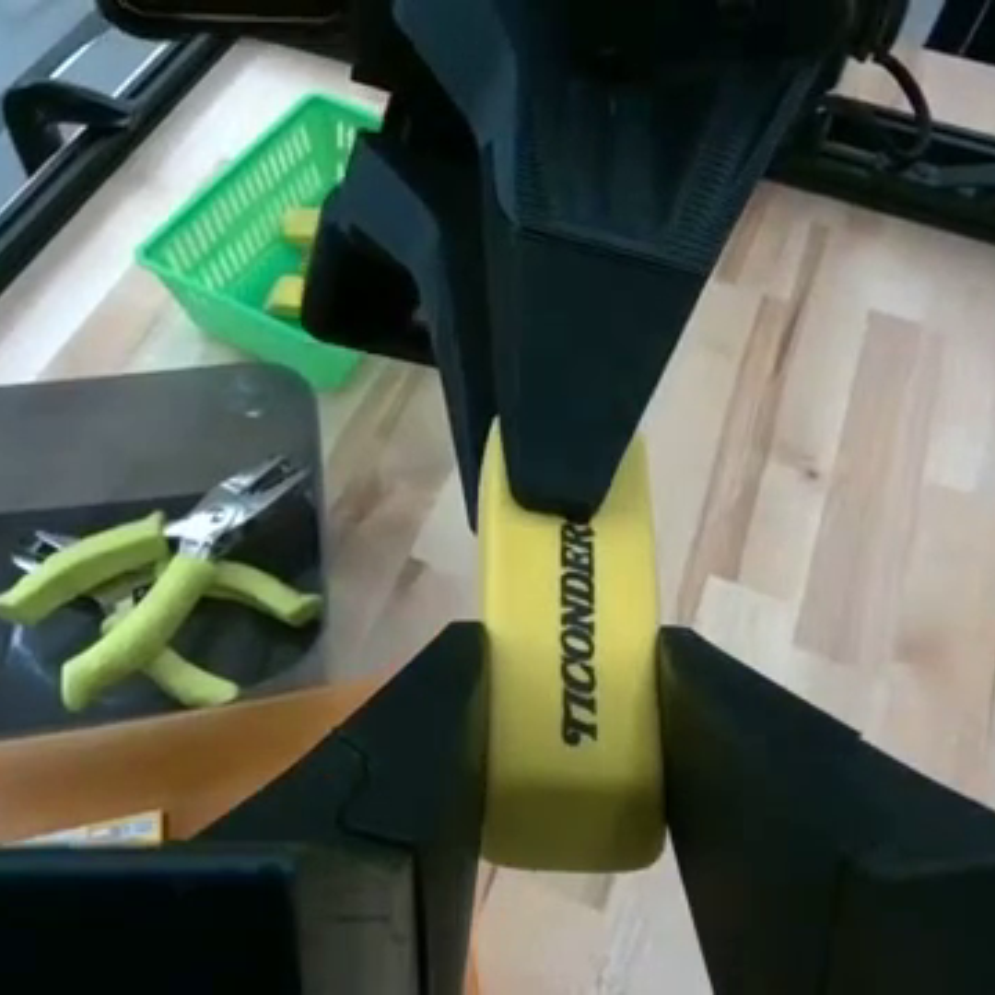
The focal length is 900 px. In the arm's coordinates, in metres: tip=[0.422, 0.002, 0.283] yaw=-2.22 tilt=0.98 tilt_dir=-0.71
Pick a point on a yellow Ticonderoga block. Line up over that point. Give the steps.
Yellow Ticonderoga block: at (567, 650)
Going straight down, the gripper lands at: (568, 665)
Gap right in the image: about -0.003 m
Gap up in the image: about -0.005 m
Image right, in the arm's axes = (cos(yaw), sin(yaw)) = (cos(-2.22), sin(-2.22)) = (-0.605, -0.797)
Image up, in the arm's axes = (-sin(yaw), cos(yaw)) = (0.797, -0.605)
Move = gap right * image right + gap up * image up = -0.003 * (-0.605, -0.797) + (-0.005) * (0.797, -0.605) = (-0.002, 0.005) m
Goal = tip + move = (0.422, 0.002) + (-0.002, 0.005) = (0.420, 0.007) m
Length of the move = sqrt((-0.002)^2 + 0.005^2) = 0.005 m
Lined up before moving (within 0.02 m)? 0.005 < 0.02, so yes
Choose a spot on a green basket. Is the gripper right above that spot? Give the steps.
Green basket: at (244, 225)
Going straight down, the gripper lands at: (568, 665)
Gap right in the image: about -0.121 m
Gap up in the image: about 0.350 m
Image right, in the arm's axes = (cos(yaw), sin(yaw)) = (cos(-2.22), sin(-2.22)) = (-0.605, -0.797)
Image up, in the arm's axes = (-sin(yaw), cos(yaw)) = (0.797, -0.605)
Move = gap right * image right + gap up * image up = -0.121 * (-0.605, -0.797) + 0.350 * (0.797, -0.605) = (0.352, -0.115) m
Goal = tip + move = (0.422, 0.002) + (0.352, -0.115) = (0.774, -0.113) m
Length of the move = sqrt(0.352^2 + (-0.115)^2) = 0.370 m
Lined up (within 0.02 m)? 0.370 >= 0.02, so no
